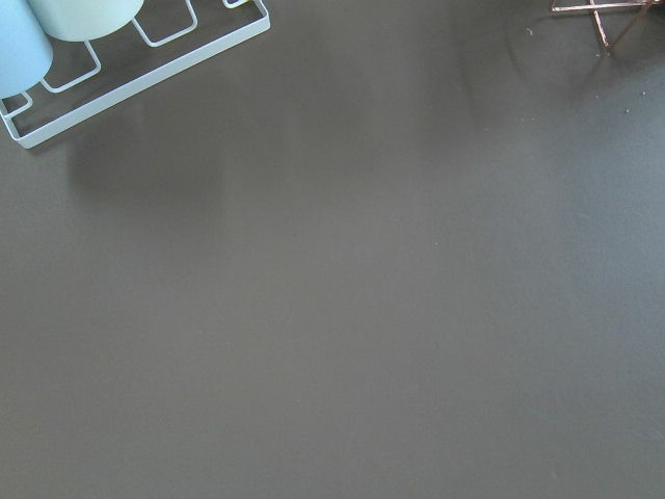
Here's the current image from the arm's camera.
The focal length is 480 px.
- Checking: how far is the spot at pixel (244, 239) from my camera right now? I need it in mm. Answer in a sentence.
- From where the picture was taken, the spot at pixel (244, 239) is about 364 millimetres away.
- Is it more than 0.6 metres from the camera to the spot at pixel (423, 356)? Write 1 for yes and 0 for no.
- 0
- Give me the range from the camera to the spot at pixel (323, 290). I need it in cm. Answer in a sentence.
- The camera is separated from the spot at pixel (323, 290) by 35.5 centimetres.
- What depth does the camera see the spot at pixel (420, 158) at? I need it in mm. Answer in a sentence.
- In camera coordinates, the spot at pixel (420, 158) has a depth of 383 millimetres.
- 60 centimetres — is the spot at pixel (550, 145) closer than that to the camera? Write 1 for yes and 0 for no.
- 1
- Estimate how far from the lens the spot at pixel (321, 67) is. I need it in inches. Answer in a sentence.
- Seen from the camera, the spot at pixel (321, 67) lies at a depth of 15.9 inches.
